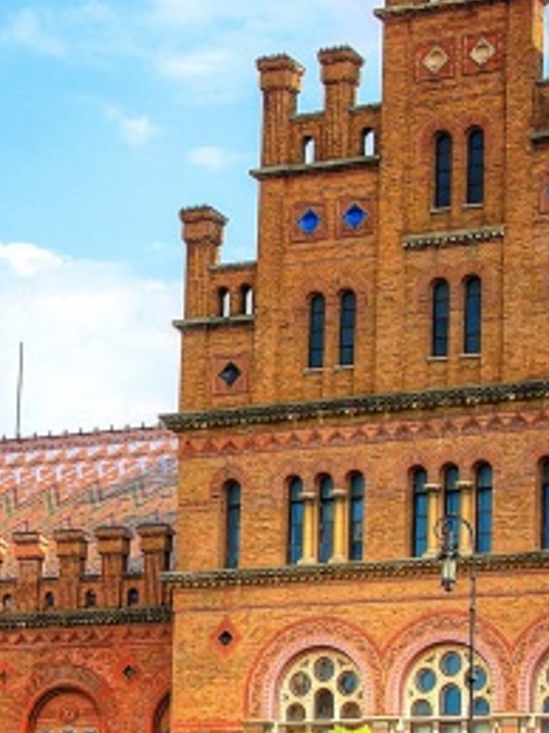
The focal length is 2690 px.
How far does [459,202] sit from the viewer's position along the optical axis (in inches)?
2172

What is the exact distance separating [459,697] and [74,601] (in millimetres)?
12429

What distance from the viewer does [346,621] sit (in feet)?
179

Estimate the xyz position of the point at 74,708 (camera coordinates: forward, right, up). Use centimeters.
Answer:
(6260, -465, -798)

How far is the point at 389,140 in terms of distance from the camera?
5597 cm

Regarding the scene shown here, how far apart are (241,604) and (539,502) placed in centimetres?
699

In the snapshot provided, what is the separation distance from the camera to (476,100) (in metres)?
55.1

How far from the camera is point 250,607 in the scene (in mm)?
55861

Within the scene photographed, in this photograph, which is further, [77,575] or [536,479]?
[77,575]

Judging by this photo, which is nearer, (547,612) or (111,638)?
(547,612)

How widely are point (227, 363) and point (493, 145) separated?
7394mm

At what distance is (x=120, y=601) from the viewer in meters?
61.9

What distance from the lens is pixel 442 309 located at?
5492 cm

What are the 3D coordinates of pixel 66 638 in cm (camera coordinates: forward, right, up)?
(6250, -484, -631)

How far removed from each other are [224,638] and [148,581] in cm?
583

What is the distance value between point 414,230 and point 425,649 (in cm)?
860

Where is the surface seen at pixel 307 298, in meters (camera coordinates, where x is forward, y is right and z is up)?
(56.52, 0.68, 1.42)

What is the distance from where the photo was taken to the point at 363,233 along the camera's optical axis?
184 ft

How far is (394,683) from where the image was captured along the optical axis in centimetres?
5389

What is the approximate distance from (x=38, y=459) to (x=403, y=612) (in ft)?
66.6
